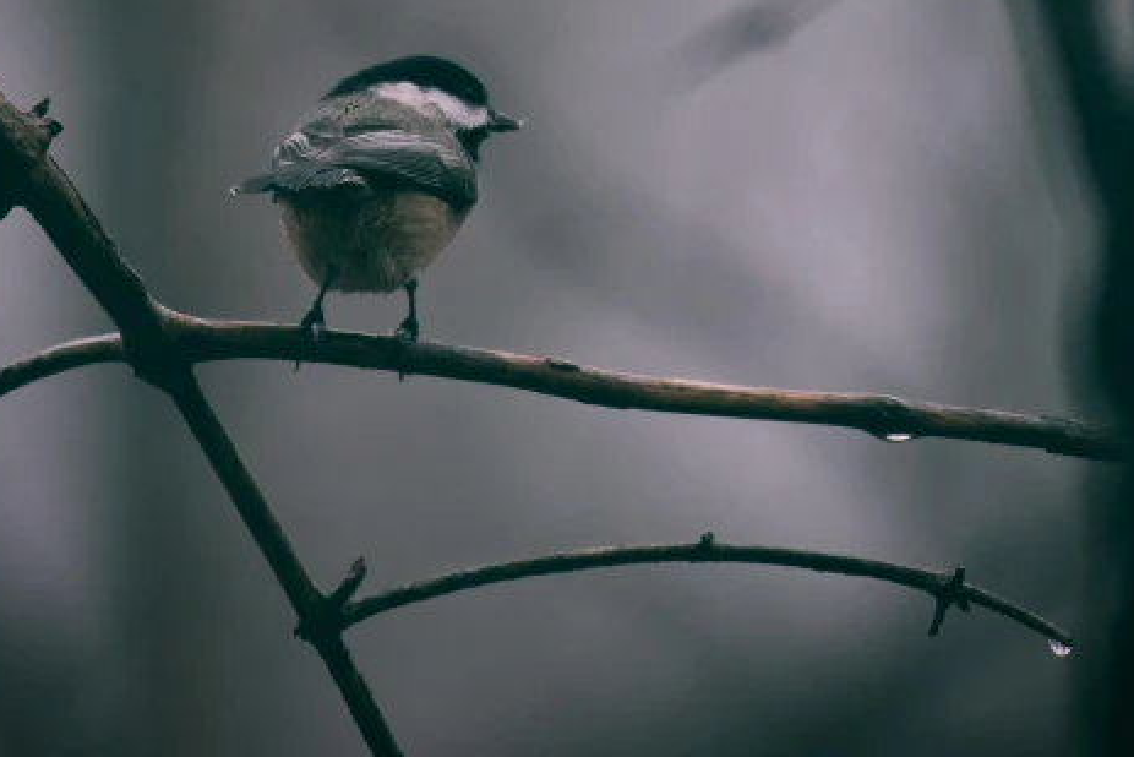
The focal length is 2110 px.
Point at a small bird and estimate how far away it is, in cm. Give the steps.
Location: (380, 180)
Edge pixels: (300, 324), (451, 62)
Size in the image = √((451 − 300)² + (324 − 62)²) = 302 px
Physical size ≈ 7.9 cm
Depth = focal length × physical size ÷ size in the image = 2110 × 7.9 ÷ 302 = 55.2 cm
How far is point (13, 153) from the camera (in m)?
0.34
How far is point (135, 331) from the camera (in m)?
0.35
